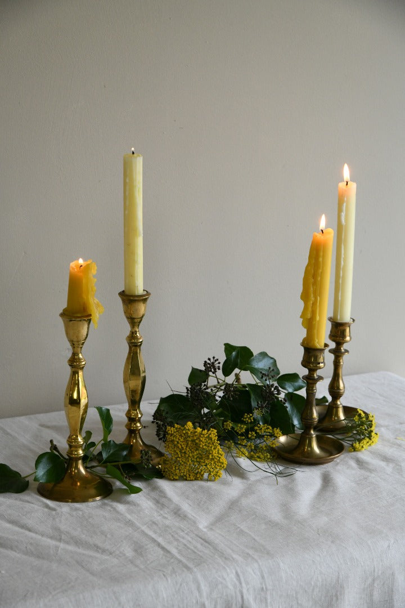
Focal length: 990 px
[request] Ignore everything else; how wide is the lit candle at (344,248)?
[reply] 0.021 meters
[request] How long is the yellow candle with wax drips at (318,287) in actual size?
[reply] 0.161 meters
[request] what length is the brass candlestick at (76,418)
[reply] 0.206 meters
[request] What would the lit candle at (344,248) measure tip to tip?
[reply] 0.202 meters
